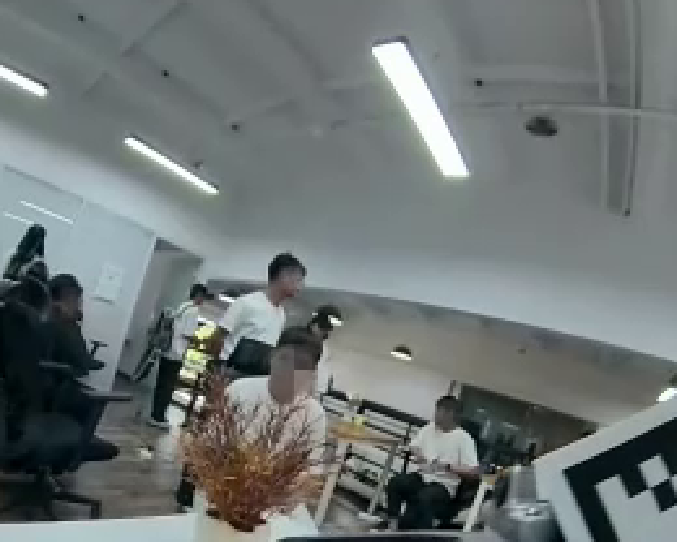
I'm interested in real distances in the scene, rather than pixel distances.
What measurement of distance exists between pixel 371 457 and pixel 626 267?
10.544 feet

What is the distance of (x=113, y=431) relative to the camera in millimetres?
2987

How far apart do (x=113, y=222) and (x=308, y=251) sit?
2569mm

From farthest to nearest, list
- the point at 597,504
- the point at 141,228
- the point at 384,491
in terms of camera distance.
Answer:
the point at 141,228, the point at 384,491, the point at 597,504

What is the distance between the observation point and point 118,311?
16.295 feet

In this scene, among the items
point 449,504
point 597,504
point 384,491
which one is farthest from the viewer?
point 384,491

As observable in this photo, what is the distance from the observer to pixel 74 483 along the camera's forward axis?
1.788 m

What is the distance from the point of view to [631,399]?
4.251 metres

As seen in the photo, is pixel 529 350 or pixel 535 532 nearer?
pixel 535 532

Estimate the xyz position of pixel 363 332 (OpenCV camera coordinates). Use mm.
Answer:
(389, 935, 6149)

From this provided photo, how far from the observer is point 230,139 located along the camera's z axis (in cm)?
522.1

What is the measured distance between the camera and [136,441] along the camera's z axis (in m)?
2.910

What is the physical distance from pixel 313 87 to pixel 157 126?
91.48 inches

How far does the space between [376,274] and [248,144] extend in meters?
2.437

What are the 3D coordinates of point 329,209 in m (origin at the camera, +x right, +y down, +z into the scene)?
(-0.111, -0.763, 5.120)

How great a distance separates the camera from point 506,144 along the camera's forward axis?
3.604m

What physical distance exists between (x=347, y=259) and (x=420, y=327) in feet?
5.937

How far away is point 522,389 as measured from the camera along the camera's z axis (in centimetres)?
484.7

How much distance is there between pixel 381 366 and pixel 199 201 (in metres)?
3.694

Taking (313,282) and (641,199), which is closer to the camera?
(641,199)

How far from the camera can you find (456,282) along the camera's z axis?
391.6 cm

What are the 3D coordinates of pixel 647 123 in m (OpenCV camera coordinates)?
(2.093, -1.182, 2.488)

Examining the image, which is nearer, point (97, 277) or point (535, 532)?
point (535, 532)
